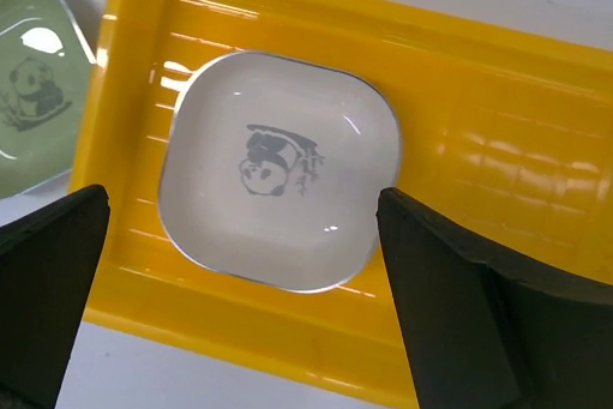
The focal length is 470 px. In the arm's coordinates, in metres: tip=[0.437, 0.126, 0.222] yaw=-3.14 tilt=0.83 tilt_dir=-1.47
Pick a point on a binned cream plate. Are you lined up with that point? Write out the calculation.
Binned cream plate: at (278, 163)
Going straight down, the gripper lands at: (277, 152)
Gap right in the picture ≈ 0.001 m
Gap up in the picture ≈ -0.008 m
Picture right, in the arm's axes = (cos(yaw), sin(yaw)) = (cos(-3.14), sin(-3.14)) = (-1.000, -0.002)
Picture up, in the arm's axes = (-sin(yaw), cos(yaw)) = (0.002, -1.000)
Move = gap right · picture right + gap up · picture up = 0.001 · (-1.000, -0.002) + (-0.008) · (0.002, -1.000) = (-0.001, 0.008) m
New position = tip + move = (0.437, 0.126) + (-0.001, 0.008) = (0.436, 0.134) m
Distance to move = √((-0.001)² + 0.008²) = 0.008 m
Lined up (within 0.02 m)? 0.008 < 0.02, so yes
